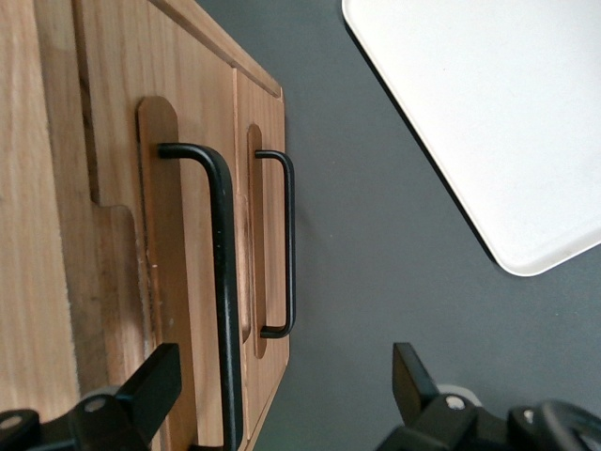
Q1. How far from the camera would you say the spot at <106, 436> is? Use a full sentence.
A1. From where the picture was taken, the spot at <106, 436> is about 8.3 centimetres away.

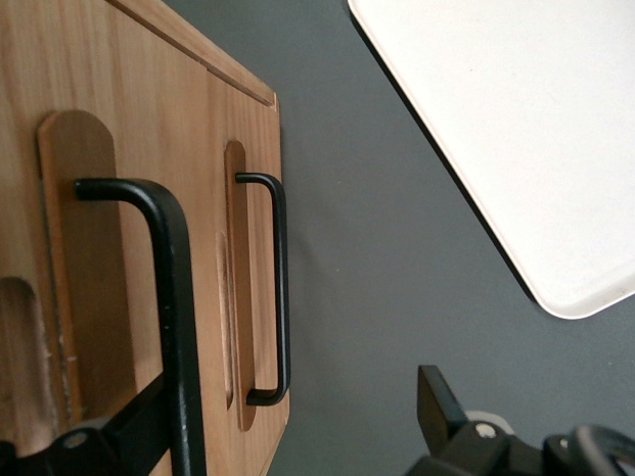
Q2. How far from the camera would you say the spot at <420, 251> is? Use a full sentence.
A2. From where the picture was taken, the spot at <420, 251> is about 38.4 centimetres away.

